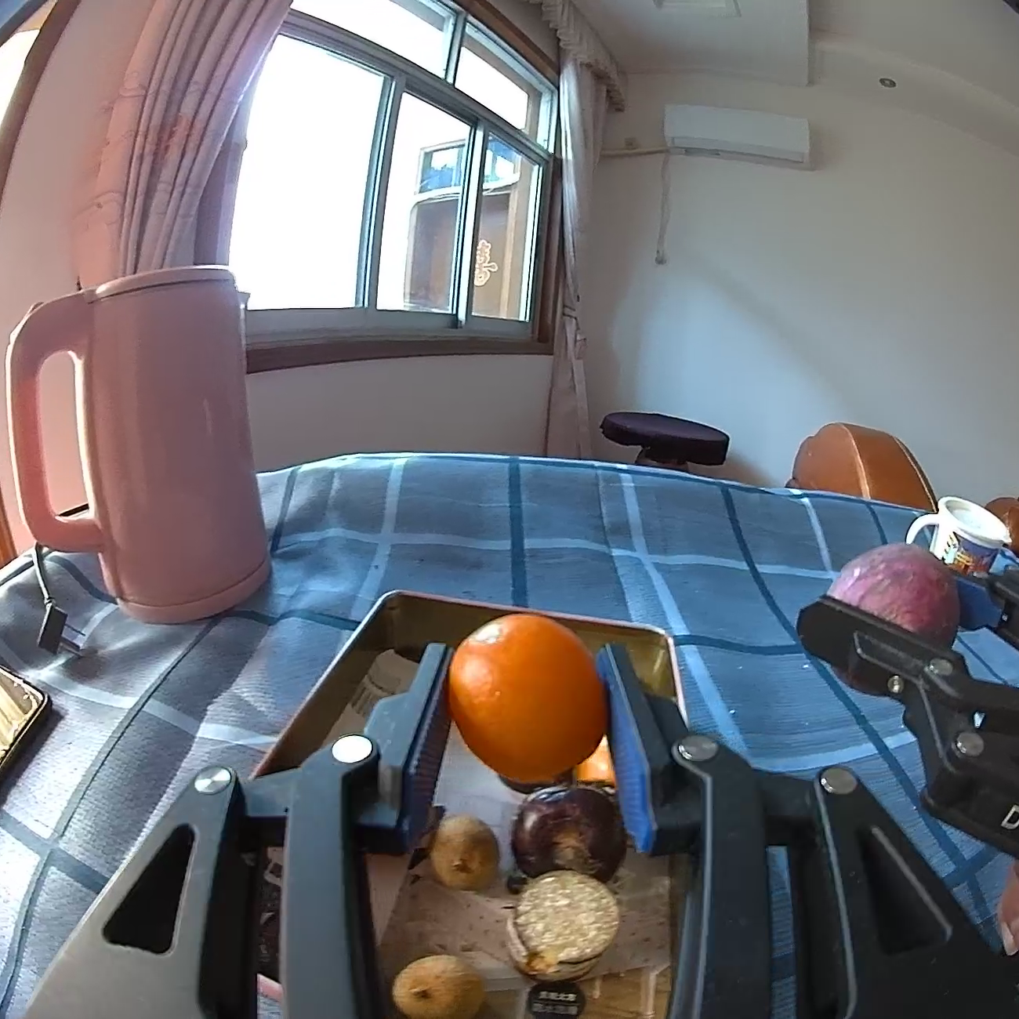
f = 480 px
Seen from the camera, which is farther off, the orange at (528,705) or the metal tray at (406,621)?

the metal tray

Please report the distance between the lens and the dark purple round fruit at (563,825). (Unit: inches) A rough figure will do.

approx. 6 in

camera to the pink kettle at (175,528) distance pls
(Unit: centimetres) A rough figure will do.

approx. 25 cm

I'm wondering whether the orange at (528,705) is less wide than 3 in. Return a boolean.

true

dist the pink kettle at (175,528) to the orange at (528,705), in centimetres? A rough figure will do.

approx. 28 cm

